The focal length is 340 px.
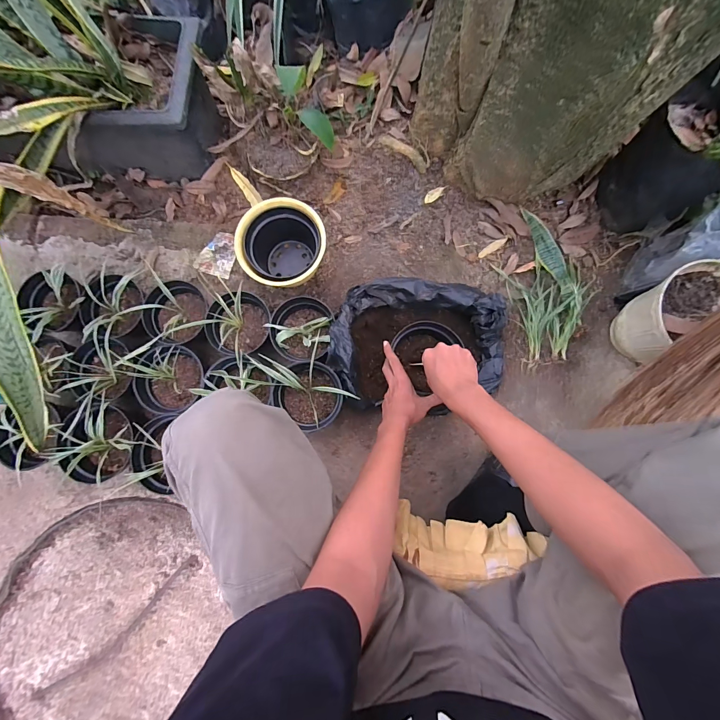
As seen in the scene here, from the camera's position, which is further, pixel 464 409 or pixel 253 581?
pixel 464 409

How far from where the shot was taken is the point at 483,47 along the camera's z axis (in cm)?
48.5

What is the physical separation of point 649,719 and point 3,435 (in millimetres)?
996

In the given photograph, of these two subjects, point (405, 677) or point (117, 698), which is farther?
point (117, 698)

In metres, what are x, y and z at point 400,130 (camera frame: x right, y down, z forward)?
(0.096, -0.545, 0.797)

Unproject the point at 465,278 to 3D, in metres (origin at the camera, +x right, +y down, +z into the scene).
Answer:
(0.242, -0.187, 0.768)

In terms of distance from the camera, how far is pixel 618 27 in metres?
0.414

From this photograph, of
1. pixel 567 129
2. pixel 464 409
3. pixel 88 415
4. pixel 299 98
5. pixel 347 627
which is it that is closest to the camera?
pixel 347 627

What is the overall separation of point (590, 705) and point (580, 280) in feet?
2.365

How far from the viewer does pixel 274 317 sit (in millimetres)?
666

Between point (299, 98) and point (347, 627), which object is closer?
point (347, 627)

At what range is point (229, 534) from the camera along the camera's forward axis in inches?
13.38

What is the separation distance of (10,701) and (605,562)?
1136 millimetres

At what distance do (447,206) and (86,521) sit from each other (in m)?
1.078

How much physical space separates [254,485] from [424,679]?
0.892 feet

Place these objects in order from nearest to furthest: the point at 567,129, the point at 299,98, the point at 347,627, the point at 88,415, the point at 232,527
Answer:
the point at 347,627
the point at 232,527
the point at 567,129
the point at 88,415
the point at 299,98

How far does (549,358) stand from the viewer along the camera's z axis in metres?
0.744

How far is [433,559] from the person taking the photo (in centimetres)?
49.0

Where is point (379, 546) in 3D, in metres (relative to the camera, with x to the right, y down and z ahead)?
(0.022, 0.213, 0.382)

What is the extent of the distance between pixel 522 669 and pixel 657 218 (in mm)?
839

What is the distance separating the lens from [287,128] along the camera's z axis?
712 millimetres

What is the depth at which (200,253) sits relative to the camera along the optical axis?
0.791 metres

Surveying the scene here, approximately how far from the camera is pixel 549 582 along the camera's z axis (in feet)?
1.332
